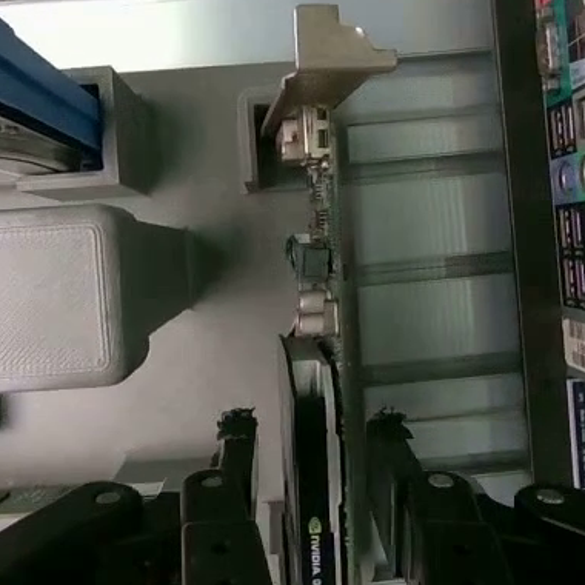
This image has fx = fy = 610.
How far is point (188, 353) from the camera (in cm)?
23.2
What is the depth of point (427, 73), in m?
0.233
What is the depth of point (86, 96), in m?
0.184
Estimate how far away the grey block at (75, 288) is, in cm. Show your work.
Real size ≈ 2.8 cm
Edge pixels: (69, 205), (84, 389)
Size in the image = sqrt((84 - 69)^2 + (389 - 205)^2) = 185 px
Distance from the camera = focal length * real size / size in the image = 610 * 2.8 / 185 = 9.2 cm
